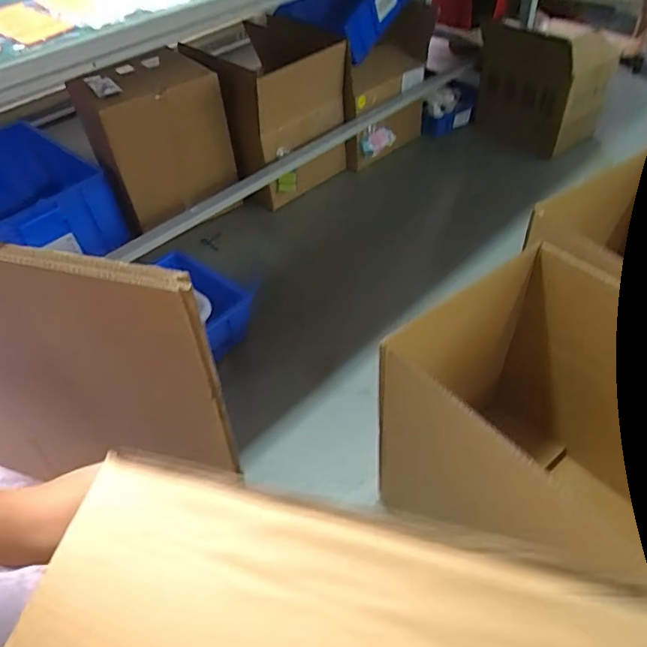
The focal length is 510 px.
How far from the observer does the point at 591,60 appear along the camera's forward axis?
4.747 feet

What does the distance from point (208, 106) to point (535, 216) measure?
964 millimetres

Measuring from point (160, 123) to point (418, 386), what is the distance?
1151 mm

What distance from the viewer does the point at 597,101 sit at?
153.8 cm

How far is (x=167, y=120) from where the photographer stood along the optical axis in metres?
1.39

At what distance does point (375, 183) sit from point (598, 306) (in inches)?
44.66

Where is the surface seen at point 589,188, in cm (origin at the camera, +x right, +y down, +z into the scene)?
(41.7, -21.2, 79.4)

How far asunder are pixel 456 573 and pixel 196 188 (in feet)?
4.78

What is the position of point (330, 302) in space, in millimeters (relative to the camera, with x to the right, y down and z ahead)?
(24, -71, 1735)

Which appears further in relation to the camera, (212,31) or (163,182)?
(212,31)

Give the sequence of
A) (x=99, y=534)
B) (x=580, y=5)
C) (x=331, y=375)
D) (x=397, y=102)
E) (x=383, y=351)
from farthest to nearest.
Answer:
1. (x=580, y=5)
2. (x=397, y=102)
3. (x=331, y=375)
4. (x=383, y=351)
5. (x=99, y=534)

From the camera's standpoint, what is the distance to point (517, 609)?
0.18 metres

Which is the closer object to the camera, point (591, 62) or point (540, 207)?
point (540, 207)

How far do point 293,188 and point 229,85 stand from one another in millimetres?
338

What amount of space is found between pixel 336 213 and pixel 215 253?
43.7cm

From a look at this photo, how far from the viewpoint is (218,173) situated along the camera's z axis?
148.2cm

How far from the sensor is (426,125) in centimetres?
185.1

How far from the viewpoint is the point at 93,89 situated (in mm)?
1329

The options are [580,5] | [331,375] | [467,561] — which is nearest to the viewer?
[467,561]

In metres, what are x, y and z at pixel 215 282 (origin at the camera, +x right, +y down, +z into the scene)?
(-0.236, -0.089, 1.106)

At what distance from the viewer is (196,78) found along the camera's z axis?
1.35 meters

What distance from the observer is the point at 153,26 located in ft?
1.99

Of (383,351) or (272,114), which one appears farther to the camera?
(272,114)
